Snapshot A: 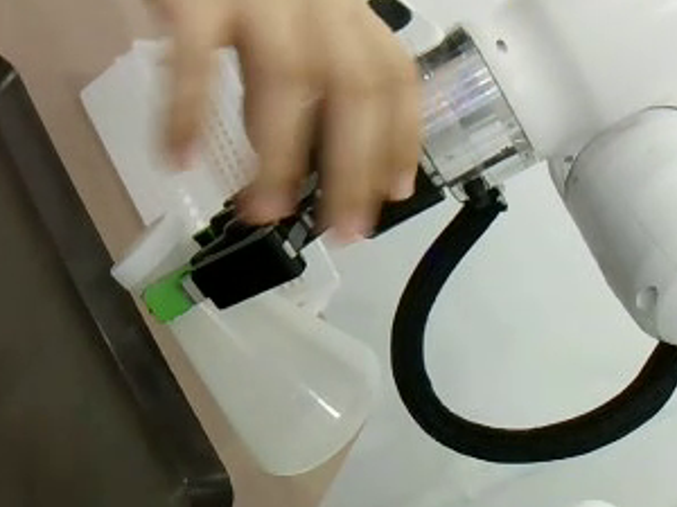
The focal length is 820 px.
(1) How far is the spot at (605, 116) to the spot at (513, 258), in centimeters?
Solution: 114.8 cm
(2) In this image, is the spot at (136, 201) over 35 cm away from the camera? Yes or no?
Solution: Yes
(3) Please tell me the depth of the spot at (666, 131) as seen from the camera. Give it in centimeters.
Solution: 40.1 cm
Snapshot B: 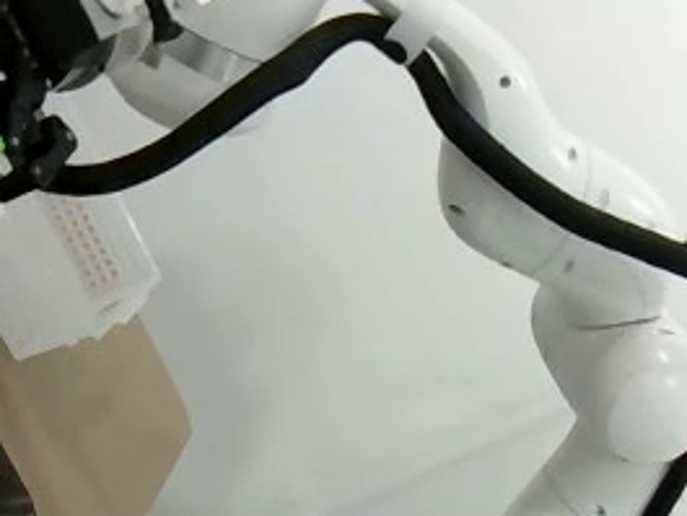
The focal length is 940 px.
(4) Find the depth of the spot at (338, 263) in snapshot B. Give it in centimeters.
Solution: 159.1 cm
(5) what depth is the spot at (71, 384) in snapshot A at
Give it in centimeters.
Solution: 51.5 cm
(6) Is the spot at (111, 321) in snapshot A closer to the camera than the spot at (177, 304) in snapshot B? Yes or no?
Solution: Yes
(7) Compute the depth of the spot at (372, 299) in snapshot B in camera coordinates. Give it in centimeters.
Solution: 161.2 cm
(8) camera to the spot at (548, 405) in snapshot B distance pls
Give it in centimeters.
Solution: 169.1 cm
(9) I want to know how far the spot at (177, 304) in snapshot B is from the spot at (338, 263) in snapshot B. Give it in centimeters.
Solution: 28.9 cm
